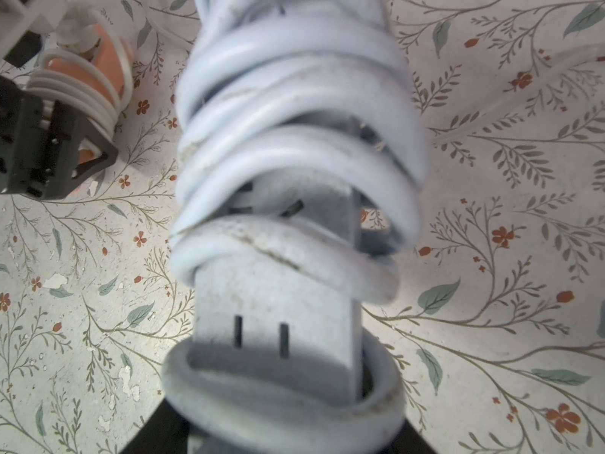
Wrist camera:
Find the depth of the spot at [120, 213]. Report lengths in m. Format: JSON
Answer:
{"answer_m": 0.243}
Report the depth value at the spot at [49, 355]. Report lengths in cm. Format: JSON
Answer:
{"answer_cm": 22.9}
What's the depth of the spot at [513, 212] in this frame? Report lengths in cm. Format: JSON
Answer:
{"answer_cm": 19.8}
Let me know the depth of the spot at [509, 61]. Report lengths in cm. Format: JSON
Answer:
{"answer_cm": 21.6}
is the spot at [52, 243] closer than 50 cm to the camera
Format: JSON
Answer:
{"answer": true}
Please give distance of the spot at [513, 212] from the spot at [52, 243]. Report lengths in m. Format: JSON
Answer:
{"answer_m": 0.426}
